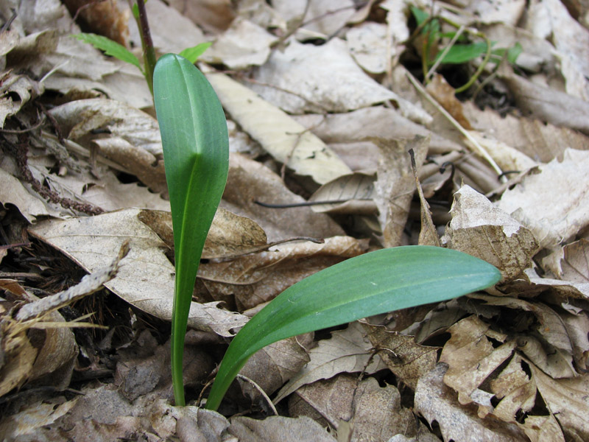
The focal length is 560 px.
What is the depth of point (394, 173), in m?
0.266
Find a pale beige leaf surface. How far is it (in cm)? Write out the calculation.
Position in the image: (135, 268)
Edges: (44, 221), (237, 327)
Span in the image = √((237 - 44)² + (327 - 221)²) = 220 px
Physical span ≈ 8.3 cm
Depth = focal length · physical span / span in the image = 560 · 8.3 / 220 = 21.1 cm
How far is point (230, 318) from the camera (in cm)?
20.3
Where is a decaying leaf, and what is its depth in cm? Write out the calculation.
Position in the image: (336, 359)
Edges: (274, 400), (368, 341)
Span in the image = √((368 - 274)² + (400 - 341)²) = 111 px
Physical span ≈ 4.3 cm
Depth = focal length · physical span / span in the image = 560 · 4.3 / 111 = 21.7 cm
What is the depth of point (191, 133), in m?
0.170
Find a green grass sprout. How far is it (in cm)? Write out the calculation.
Position in the image: (188, 177)
Edges: (182, 404), (188, 62)
Span in the image = √((188 - 182)² + (404 - 62)²) = 342 px
Physical span ≈ 10.7 cm
Depth = focal length · physical span / span in the image = 560 · 10.7 / 342 = 17.5 cm
